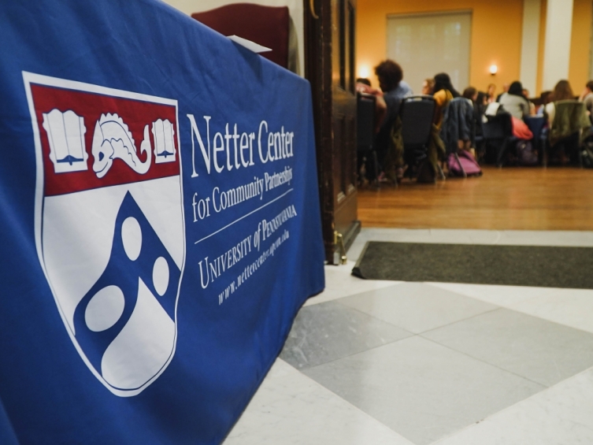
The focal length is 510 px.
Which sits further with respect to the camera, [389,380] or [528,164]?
[528,164]

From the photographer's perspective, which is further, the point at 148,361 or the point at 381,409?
the point at 381,409

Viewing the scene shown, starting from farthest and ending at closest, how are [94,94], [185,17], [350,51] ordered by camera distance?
[350,51] → [185,17] → [94,94]

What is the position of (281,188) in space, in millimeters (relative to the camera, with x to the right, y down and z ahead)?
(-43, -96, 1440)

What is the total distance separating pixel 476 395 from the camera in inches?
42.0

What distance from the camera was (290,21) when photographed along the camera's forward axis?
2098mm

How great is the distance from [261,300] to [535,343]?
2.41ft

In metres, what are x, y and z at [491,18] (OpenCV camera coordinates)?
(4.09, -4.29, 10.64)

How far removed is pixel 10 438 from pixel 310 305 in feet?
4.08

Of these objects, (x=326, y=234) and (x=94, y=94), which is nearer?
(x=94, y=94)

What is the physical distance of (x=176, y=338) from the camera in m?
0.78

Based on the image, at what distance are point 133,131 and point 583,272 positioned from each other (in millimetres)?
1869

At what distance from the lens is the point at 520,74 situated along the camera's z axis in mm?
10668

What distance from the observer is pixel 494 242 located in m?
2.47

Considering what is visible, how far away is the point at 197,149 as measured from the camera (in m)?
0.89

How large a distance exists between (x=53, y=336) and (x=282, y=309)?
883 millimetres

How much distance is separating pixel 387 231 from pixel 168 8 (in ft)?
6.97

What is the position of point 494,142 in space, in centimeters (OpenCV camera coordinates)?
(281, -113, 718)

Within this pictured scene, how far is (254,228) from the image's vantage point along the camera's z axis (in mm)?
1192

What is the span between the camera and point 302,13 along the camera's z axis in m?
2.18

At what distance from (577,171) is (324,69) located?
520cm

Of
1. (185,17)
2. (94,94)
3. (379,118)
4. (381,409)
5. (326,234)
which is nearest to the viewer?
(94,94)

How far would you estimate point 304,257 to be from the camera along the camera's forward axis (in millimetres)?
1671
